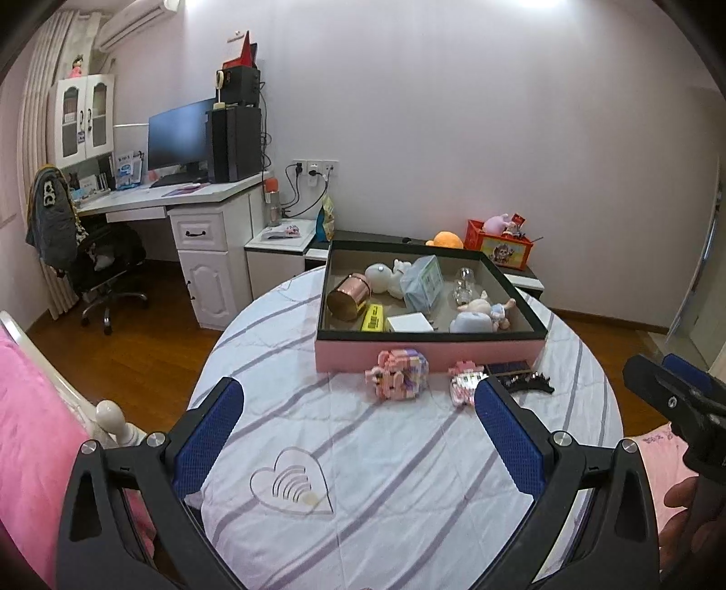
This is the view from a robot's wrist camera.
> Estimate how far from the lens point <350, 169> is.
Estimated at 1340 mm.
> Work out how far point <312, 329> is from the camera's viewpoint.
About 352 mm from the camera.
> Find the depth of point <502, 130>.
It's roughly 1109 mm from the lens.
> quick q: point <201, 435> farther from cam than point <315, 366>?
No
